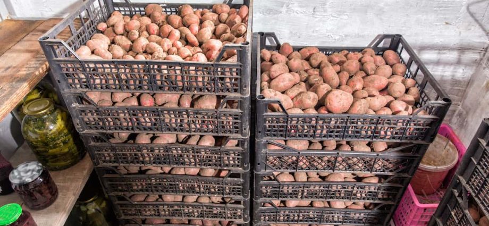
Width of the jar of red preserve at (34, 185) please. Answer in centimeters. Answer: 8.4 cm, roughly.
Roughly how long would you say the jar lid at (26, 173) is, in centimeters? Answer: I'd put the jar lid at (26, 173) at 7.8 cm.
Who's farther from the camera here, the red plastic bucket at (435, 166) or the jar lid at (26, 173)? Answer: The more distant is the red plastic bucket.
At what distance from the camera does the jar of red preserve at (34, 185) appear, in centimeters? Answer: Estimated at 92.0 cm.
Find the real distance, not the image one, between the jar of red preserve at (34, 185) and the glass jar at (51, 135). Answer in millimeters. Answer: Looks like 139 mm.
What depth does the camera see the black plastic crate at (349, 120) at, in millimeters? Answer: Estimated at 934 mm.
